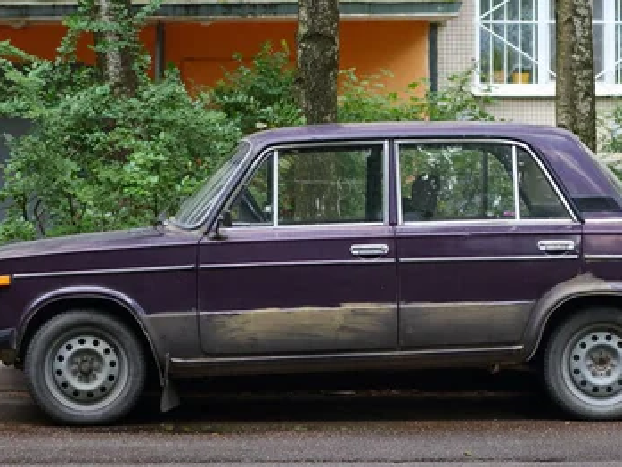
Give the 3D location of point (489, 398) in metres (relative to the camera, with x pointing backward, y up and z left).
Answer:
(-10.29, -1.05, -1.13)

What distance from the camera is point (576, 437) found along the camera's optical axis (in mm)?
8750

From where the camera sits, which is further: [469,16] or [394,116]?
[469,16]

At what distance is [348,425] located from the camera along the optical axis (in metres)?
9.32

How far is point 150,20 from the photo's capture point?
1830 centimetres

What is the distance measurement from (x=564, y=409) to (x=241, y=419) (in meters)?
1.90

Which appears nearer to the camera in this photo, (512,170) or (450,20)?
(512,170)

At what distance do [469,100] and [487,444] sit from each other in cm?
814

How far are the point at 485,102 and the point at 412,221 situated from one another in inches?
346

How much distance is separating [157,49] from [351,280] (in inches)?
394

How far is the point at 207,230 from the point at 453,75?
8.32 meters

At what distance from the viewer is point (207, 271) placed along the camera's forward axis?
29.8 feet

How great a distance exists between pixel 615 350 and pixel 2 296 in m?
3.50

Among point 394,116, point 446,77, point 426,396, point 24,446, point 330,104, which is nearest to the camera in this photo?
point 24,446

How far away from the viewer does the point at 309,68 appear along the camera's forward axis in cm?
1219

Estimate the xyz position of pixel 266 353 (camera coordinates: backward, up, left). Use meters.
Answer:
(-9.11, -0.67, 0.25)

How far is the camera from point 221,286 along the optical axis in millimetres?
9075

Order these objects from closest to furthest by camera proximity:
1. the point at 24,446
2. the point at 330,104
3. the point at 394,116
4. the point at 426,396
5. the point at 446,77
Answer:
1. the point at 24,446
2. the point at 426,396
3. the point at 330,104
4. the point at 394,116
5. the point at 446,77

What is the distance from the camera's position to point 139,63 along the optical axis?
41.7ft

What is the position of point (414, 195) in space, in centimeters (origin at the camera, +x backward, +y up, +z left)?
(-925, 22, -59)

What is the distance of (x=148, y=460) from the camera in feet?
26.8

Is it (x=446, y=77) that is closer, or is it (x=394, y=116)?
(x=394, y=116)

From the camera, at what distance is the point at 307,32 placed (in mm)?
12118
